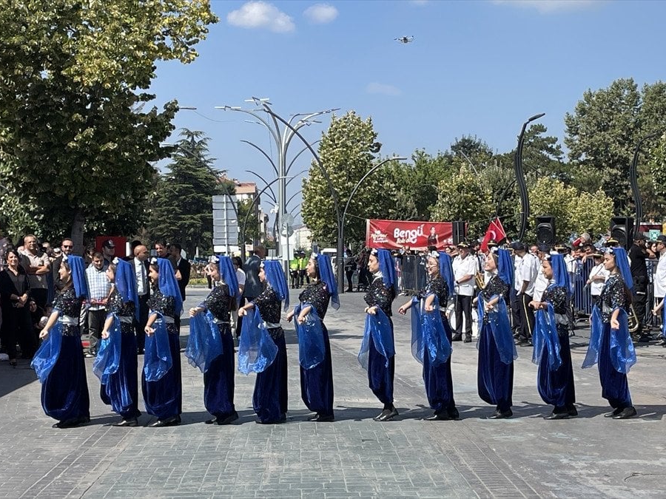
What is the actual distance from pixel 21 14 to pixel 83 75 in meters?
1.66

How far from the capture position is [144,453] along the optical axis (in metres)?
8.84

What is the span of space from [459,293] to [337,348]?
2747 millimetres

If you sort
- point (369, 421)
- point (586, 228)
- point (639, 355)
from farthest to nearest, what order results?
point (586, 228)
point (639, 355)
point (369, 421)

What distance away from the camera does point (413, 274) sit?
33.5 meters

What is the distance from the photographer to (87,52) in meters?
19.6

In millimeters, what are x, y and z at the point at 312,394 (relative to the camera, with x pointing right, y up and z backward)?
(-216, -1546, -10301)

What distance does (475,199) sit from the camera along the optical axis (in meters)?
58.8

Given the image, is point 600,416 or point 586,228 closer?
point 600,416

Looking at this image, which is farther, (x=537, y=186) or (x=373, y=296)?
(x=537, y=186)

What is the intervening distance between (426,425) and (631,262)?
372 inches

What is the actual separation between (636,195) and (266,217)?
25613 mm

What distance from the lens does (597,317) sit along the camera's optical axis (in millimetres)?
10436

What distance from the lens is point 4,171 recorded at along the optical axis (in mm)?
21115

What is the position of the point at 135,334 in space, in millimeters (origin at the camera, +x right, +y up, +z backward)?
(-2156, -928, -10598)

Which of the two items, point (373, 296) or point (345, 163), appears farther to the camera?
point (345, 163)

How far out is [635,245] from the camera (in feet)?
61.3

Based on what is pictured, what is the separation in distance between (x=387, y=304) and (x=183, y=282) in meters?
9.21

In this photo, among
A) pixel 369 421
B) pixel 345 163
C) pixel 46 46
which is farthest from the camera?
pixel 345 163

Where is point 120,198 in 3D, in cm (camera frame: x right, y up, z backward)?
(-472, 113, -2160)

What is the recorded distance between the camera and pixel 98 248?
1935cm

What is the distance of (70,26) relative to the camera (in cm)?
2023

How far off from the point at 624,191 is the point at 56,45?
207 feet
